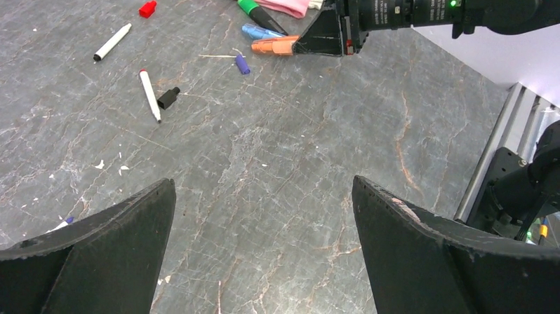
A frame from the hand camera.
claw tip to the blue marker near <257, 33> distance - 37.9 centimeters
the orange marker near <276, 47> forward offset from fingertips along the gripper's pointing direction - 31.7 centimeters
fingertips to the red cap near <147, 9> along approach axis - 37.4 centimeters
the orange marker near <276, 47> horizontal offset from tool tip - Right 1.7 centimeters
